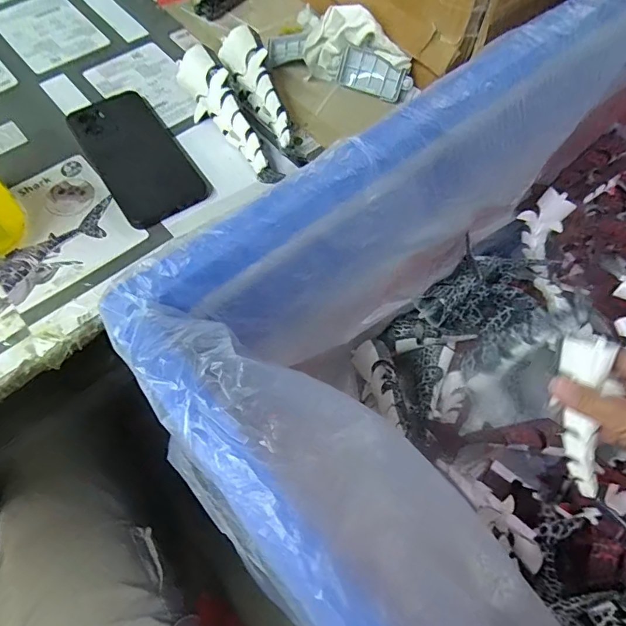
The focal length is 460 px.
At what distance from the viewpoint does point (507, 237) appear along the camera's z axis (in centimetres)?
73.7

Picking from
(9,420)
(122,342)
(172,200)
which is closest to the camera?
(122,342)

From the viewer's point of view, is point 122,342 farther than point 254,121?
No

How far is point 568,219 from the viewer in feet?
2.36

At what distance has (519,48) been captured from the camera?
37.0 cm

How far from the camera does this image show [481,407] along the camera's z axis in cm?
64.5

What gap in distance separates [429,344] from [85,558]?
472mm

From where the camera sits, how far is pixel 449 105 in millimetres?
342

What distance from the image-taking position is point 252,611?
903 mm

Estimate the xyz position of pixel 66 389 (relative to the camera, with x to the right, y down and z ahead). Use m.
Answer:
(-0.532, 0.165, 0.996)

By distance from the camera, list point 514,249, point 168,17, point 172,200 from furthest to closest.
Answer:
point 514,249, point 168,17, point 172,200

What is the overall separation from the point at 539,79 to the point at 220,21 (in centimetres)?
37.8

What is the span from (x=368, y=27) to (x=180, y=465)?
0.44m

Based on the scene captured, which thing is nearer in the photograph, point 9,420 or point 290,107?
point 290,107

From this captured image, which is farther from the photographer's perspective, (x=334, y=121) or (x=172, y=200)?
(x=334, y=121)

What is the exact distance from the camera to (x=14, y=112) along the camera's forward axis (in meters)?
0.48

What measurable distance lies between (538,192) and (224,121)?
1.678 feet

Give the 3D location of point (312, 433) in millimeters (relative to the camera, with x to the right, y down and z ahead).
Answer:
(0, 62, 237)

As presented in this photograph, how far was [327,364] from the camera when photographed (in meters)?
0.56

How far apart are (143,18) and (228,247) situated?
1.450 feet

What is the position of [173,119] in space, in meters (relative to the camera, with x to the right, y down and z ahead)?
(-0.143, -0.198, 0.472)

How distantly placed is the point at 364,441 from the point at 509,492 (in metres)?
0.42

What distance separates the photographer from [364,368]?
0.56m
